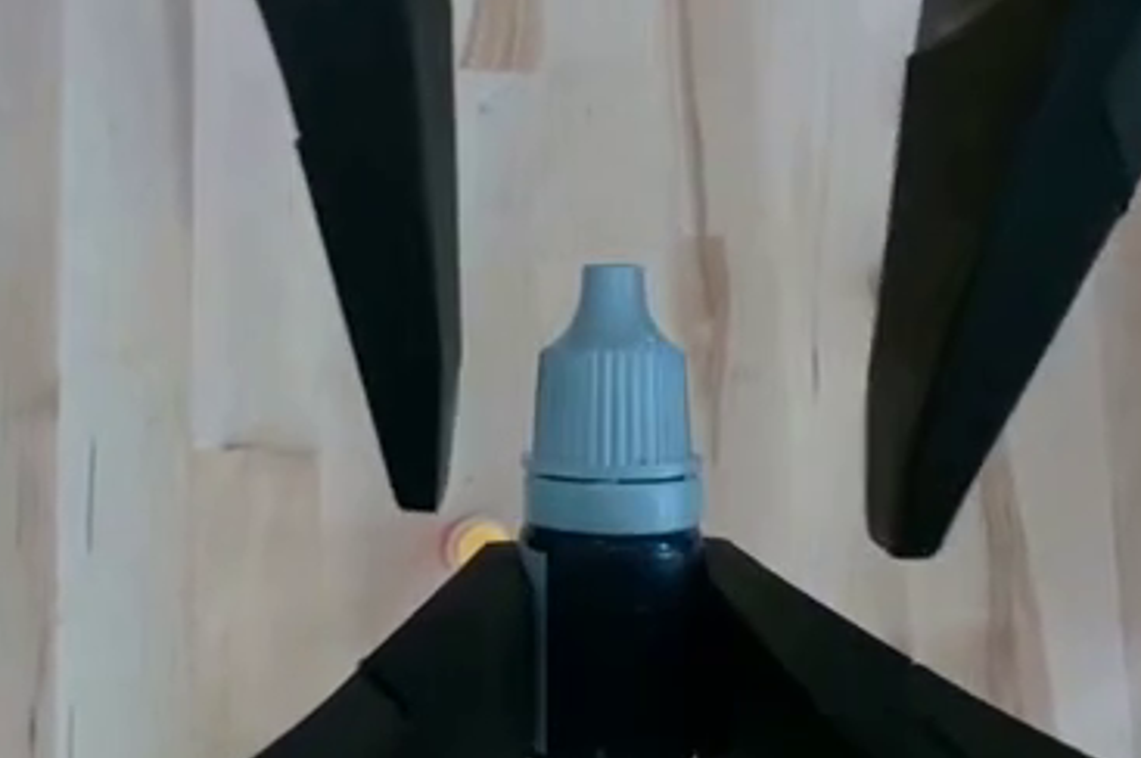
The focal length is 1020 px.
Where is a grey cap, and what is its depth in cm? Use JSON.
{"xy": [610, 414], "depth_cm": 9.3}
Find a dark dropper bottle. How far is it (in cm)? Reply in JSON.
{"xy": [610, 644], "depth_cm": 9.2}
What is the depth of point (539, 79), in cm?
38.5
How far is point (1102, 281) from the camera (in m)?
0.406
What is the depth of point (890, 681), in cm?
7.2
